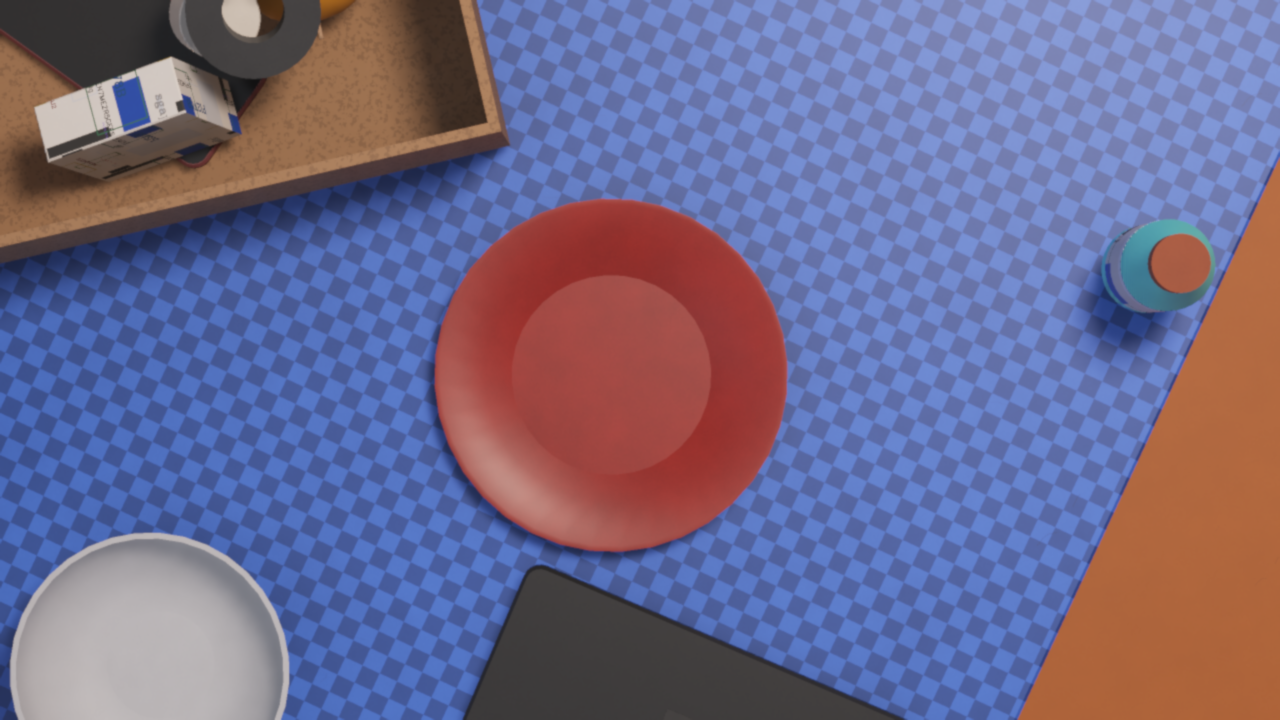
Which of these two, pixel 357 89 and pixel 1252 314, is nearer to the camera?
pixel 357 89

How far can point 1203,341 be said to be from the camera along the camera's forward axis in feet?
8.407

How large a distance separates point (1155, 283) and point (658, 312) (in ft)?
0.898

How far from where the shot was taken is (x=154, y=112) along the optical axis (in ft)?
5.672

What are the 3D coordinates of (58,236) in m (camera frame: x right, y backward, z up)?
(-0.297, -1.724, 0.063)

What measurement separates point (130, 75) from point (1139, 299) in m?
0.532

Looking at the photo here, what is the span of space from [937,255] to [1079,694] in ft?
2.691

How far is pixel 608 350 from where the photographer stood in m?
1.820

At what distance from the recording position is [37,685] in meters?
1.800

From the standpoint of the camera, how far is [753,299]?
5.936ft

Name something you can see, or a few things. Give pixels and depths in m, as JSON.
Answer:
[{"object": "bottle", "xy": [1158, 266], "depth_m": 1.702}, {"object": "box", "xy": [137, 120], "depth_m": 1.731}]

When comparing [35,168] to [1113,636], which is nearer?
[35,168]

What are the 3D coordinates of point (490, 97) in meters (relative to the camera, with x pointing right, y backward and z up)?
(-0.076, -1.704, 0.133)

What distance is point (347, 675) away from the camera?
1825 millimetres

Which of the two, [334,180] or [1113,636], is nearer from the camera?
[334,180]

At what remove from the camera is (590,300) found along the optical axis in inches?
71.67

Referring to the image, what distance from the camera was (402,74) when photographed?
182.1 centimetres

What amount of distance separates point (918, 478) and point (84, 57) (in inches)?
19.82
